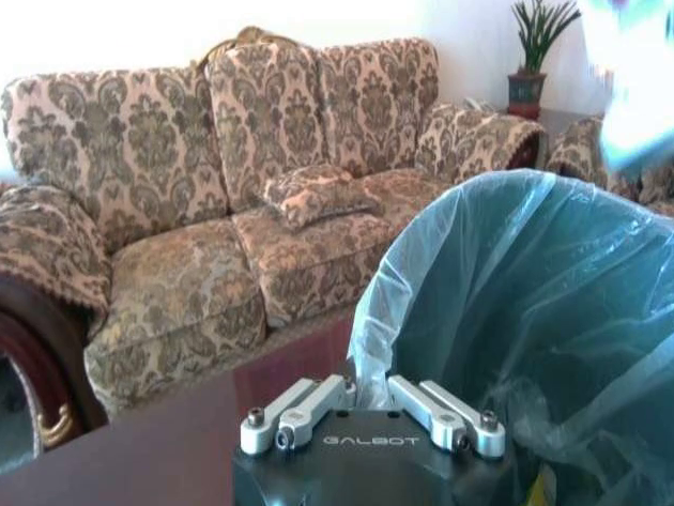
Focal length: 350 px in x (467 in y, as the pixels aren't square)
The point at [71, 431]: less than 63in from camera? Answer yes or no.
=> Yes
Please give distance of the point at [434, 36] from the point at [136, 134]. (Unit: inches) Just the number.
=> 72.5
Am I right that the point at [209, 73] is closer to the camera than the point at [128, 465], or not? Answer yes or no.
=> No
